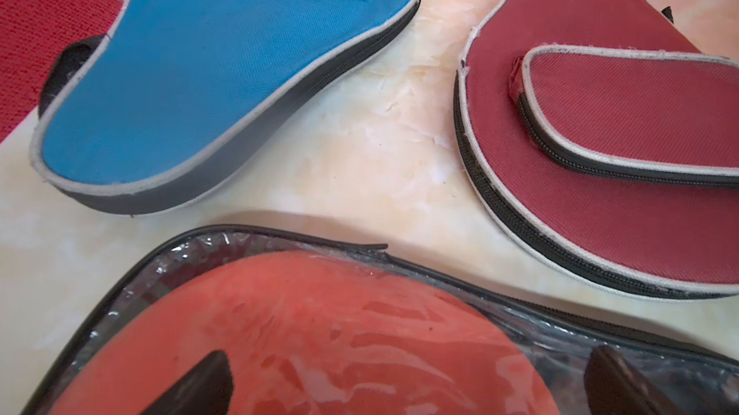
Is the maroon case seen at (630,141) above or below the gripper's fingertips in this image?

above

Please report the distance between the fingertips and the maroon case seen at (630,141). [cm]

14.0 centimeters

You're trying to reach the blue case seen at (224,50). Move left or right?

left

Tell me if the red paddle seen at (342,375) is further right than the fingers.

no

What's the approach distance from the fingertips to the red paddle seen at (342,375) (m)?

0.012 meters

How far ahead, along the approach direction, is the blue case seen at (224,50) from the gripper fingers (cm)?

13.1 centimeters

